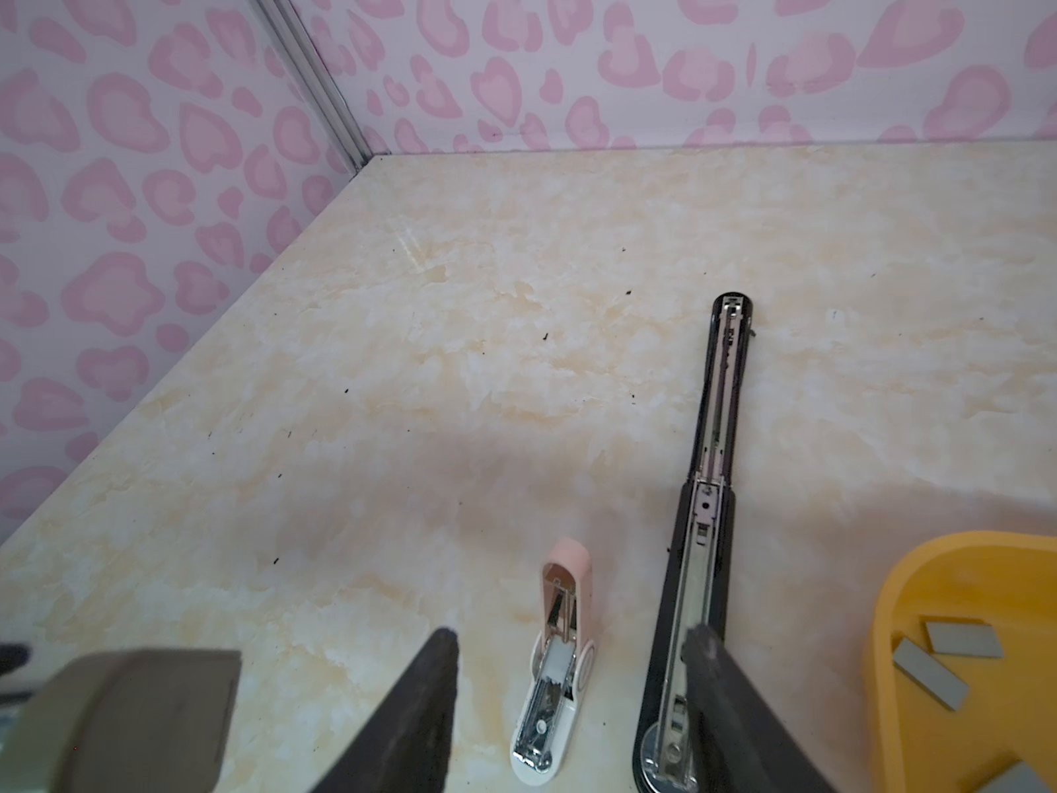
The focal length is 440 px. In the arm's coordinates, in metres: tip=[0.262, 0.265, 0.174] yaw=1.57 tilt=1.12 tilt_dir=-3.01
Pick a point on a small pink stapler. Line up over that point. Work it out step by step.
Small pink stapler: pixel (564, 651)
Going straight down, the gripper lands at: (646, 707)
Offset right in the image ≈ -0.038 m
Offset up in the image ≈ 0.023 m
Image right, in the arm's axes = (cos(yaw), sin(yaw)) = (cos(1.57), sin(1.57)) = (0.001, 1.000)
Image up, in the arm's axes = (-sin(yaw), cos(yaw)) = (-1.000, 0.001)
Move = offset right × image right + offset up × image up = -0.038 × (0.001, 1.000) + 0.023 × (-1.000, 0.001) = (-0.023, -0.038) m
New position = tip + move = (0.262, 0.265) + (-0.023, -0.038) = (0.239, 0.227) m
Distance to move = √((-0.023)² + (-0.038)²) = 0.044 m
Already lined up (within 0.02 m)? 0.044 ≥ 0.02, so no
